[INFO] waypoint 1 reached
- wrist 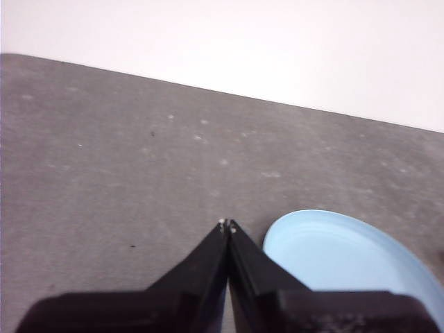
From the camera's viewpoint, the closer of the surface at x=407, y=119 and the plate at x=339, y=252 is the plate at x=339, y=252.
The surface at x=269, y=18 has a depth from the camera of 0.703 meters.
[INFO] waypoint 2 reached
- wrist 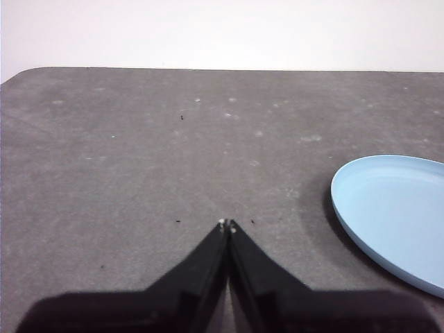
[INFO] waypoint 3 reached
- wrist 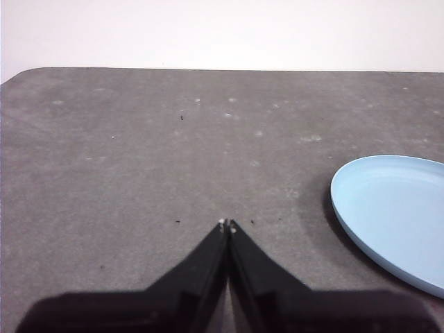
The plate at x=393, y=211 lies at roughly 0.329 meters from the camera.
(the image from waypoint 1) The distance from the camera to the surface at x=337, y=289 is 0.333 meters.
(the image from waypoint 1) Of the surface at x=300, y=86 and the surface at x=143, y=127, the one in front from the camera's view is the surface at x=143, y=127.
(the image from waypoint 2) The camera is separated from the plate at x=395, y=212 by 0.328 meters.
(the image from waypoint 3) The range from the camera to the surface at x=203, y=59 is 0.738 meters.
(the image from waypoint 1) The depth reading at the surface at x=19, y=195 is 0.340 meters.
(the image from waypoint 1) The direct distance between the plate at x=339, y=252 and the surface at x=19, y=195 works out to 0.369 meters.
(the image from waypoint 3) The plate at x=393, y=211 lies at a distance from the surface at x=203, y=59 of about 0.556 meters.
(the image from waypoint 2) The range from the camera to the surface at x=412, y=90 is 0.683 meters.
